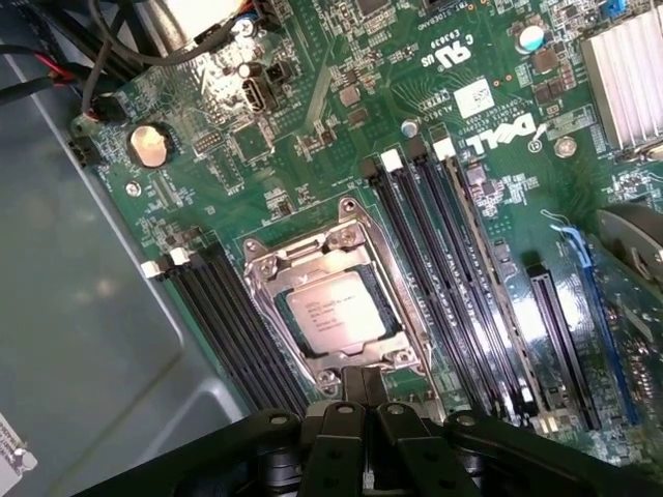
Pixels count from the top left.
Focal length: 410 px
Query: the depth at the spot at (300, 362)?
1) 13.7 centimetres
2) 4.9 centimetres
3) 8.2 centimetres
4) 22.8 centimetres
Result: 4)
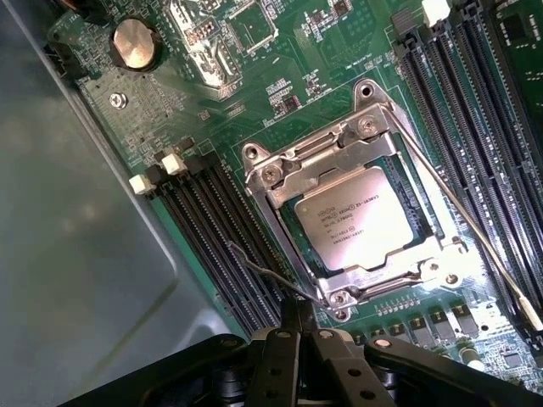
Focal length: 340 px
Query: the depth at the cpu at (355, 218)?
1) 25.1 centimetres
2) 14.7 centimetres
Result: 2)
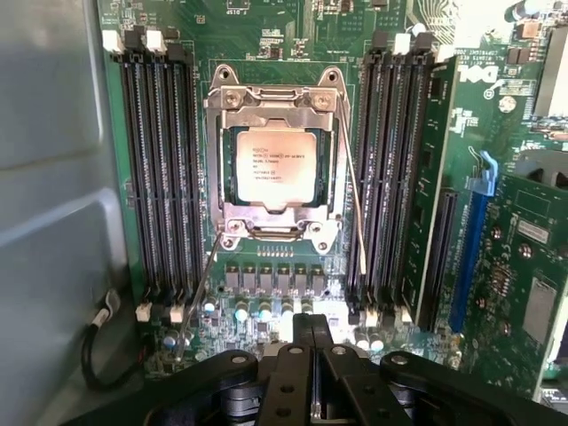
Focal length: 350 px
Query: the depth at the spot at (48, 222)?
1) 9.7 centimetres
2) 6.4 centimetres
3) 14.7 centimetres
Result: 3)
